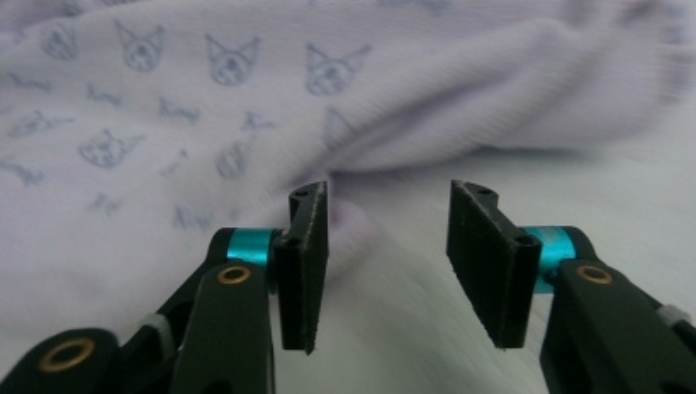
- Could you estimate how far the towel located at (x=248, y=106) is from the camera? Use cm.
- It's roughly 15.9 centimeters from the lens.
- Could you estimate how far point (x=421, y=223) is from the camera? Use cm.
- It's roughly 13.6 centimeters from the lens.
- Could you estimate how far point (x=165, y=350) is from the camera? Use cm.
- It's roughly 6.2 centimeters from the lens.
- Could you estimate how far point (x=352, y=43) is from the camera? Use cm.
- It's roughly 13.7 centimeters from the lens.
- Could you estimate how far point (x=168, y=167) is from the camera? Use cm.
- It's roughly 16.1 centimeters from the lens.
